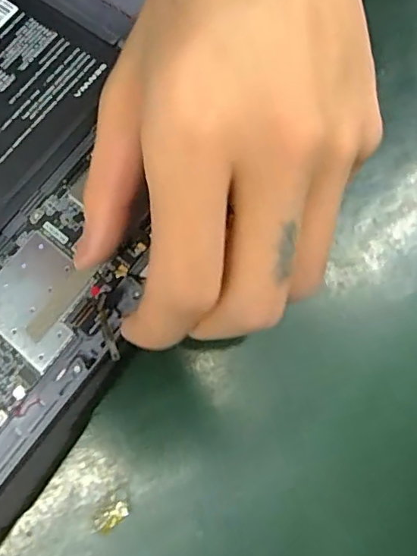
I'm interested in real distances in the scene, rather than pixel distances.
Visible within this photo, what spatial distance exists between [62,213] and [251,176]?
9.4cm

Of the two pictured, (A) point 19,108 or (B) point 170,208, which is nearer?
(B) point 170,208

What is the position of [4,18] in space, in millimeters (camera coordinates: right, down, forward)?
(-96, -121, 219)

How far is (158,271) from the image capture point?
0.145m

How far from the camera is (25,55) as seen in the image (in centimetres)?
21.5

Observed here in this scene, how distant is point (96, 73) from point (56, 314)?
0.344 ft

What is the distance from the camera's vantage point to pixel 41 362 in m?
0.193

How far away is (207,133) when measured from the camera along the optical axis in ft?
0.435

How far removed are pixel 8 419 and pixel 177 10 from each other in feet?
0.491

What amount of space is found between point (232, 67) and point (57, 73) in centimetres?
11.3

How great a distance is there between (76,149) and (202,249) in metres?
0.096

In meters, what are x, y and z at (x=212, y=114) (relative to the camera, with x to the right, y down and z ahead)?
(0.000, -0.042, 0.133)

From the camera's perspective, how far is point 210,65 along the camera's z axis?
13.4cm

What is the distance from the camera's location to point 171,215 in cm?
14.0

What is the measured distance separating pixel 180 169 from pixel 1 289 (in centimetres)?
10.0

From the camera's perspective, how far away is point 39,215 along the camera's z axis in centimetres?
20.3

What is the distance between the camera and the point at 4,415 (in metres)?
0.189

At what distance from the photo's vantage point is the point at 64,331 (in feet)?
0.639

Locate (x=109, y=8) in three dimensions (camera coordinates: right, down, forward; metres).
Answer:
(-0.046, -0.124, 0.223)
